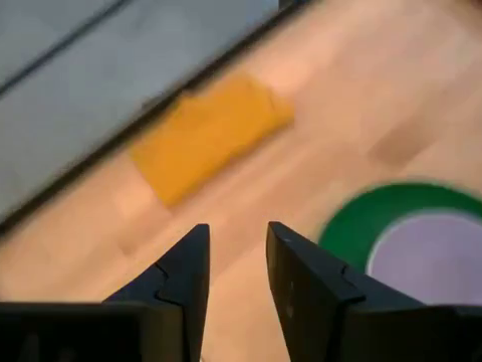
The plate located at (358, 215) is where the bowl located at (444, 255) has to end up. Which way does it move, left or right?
left
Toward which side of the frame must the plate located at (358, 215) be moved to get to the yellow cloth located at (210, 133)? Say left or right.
left
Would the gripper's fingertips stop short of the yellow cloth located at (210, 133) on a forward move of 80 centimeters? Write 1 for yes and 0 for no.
0
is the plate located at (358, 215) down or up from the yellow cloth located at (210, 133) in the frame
down
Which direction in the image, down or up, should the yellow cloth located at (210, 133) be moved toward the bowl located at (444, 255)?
down
